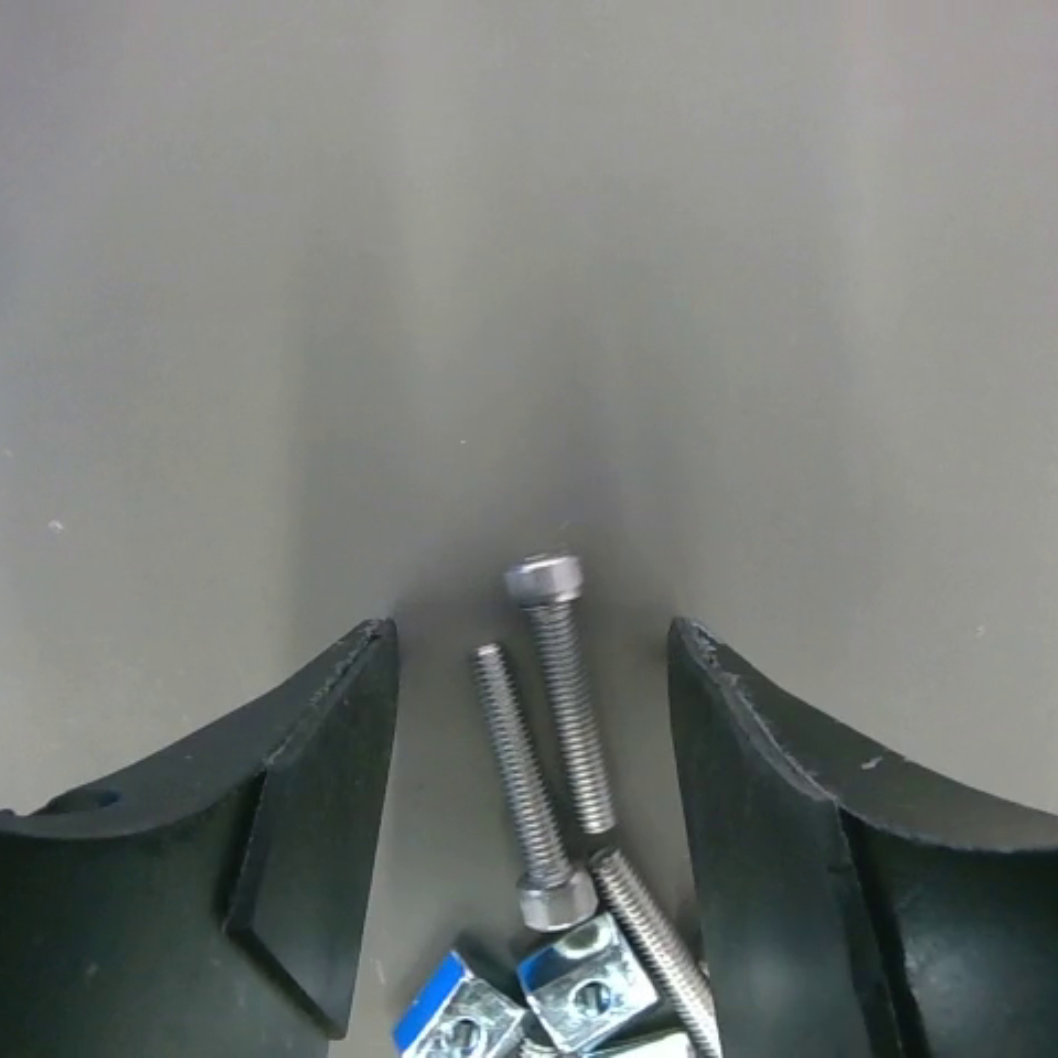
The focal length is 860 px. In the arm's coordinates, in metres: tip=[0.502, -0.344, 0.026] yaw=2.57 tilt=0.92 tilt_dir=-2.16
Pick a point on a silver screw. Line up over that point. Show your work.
Silver screw: pixel (545, 583)
Going straight down, the gripper lands at: (530, 640)
Error right in the image ≈ 0.003 m
Error up in the image ≈ 0.010 m
Image right, in the arm's axes = (cos(yaw), sin(yaw)) = (cos(2.57), sin(2.57)) = (-0.841, 0.541)
Image up, in the arm's axes = (-sin(yaw), cos(yaw)) = (-0.541, -0.841)
Move = error right × image right + error up × image up = 0.003 × (-0.841, 0.541) + 0.010 × (-0.541, -0.841) = (-0.008, -0.007) m
Target = tip + move = (0.502, -0.344) + (-0.008, -0.007) = (0.494, -0.351) m
Length of the move = √((-0.008)² + (-0.007)²) = 0.011 m
Lined up before moving (within 0.02 m)? 0.011 < 0.02, so yes
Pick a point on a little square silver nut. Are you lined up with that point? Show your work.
Little square silver nut: pixel (585, 986)
Going straight down, the gripper lands at: (530, 640)
Error right in the image ≈ 0.010 m
Error up in the image ≈ -0.060 m
Image right, in the arm's axes = (cos(yaw), sin(yaw)) = (cos(2.57), sin(2.57)) = (-0.841, 0.541)
Image up, in the arm's axes = (-sin(yaw), cos(yaw)) = (-0.541, -0.841)
Move = error right × image right + error up × image up = 0.010 × (-0.841, 0.541) + (-0.060) × (-0.541, -0.841) = (0.024, 0.056) m
Target = tip + move = (0.502, -0.344) + (0.024, 0.056) = (0.526, -0.288) m
Length of the move = √(0.024² + 0.056²) = 0.061 m
Lined up (within 0.02 m)? 0.061 ≥ 0.02, so no
